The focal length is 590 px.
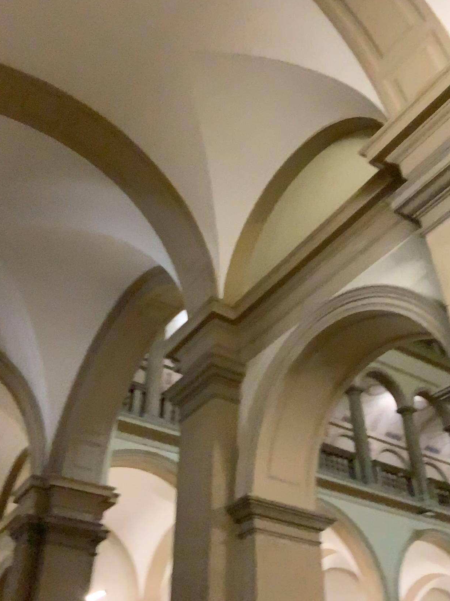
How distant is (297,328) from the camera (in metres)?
4.12

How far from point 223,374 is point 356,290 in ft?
4.56

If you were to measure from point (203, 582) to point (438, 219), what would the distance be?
261 cm

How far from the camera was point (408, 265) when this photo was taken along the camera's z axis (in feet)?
11.2

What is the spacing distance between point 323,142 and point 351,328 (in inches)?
67.3

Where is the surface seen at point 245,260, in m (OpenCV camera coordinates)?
(0.17, -0.34, 4.91)

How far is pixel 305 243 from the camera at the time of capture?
4.18m

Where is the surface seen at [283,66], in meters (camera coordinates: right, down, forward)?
(0.44, -1.78, 4.41)

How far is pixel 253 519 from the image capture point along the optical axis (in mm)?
3855

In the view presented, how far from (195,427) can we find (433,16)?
3.21m

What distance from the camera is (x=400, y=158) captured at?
11.3ft

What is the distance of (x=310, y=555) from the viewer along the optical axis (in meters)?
3.90

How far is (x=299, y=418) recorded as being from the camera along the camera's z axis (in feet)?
13.9

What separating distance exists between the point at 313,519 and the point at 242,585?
645mm

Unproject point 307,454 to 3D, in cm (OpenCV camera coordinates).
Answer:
(59, 110, 422)

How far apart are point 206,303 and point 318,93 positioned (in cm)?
189

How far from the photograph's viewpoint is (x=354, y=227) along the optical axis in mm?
3966

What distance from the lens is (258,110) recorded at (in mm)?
4918
